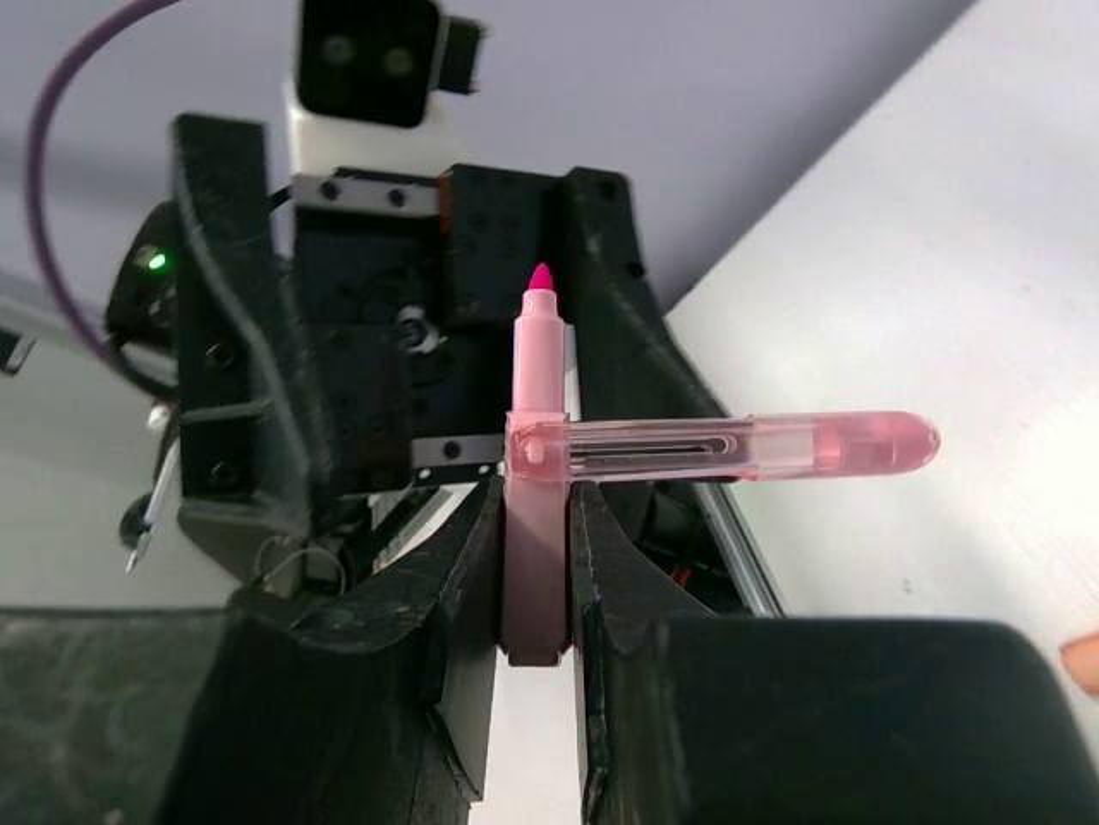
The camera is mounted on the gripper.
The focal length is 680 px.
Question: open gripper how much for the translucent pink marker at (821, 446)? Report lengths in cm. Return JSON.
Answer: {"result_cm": 1.2}

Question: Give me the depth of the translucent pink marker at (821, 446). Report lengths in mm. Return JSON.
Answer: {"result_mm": 132}

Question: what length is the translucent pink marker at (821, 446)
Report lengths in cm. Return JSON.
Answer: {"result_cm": 8.3}

